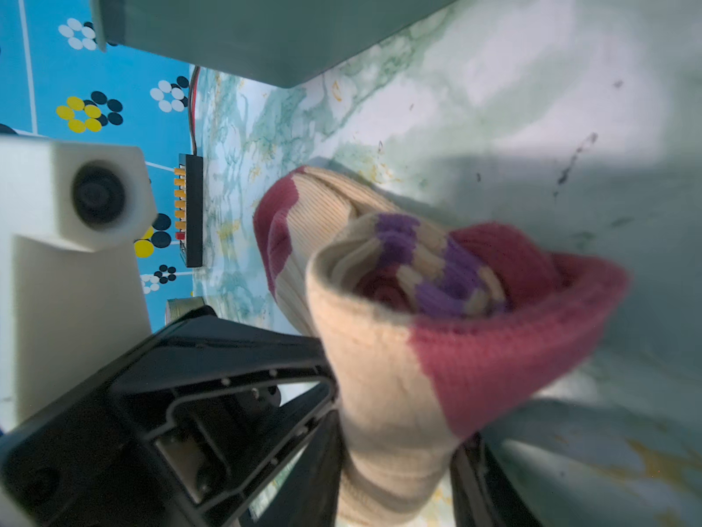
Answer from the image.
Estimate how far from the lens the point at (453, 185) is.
9.1 cm.
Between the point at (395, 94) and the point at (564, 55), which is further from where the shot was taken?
The point at (395, 94).
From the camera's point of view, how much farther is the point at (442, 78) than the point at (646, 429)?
3.9 cm.
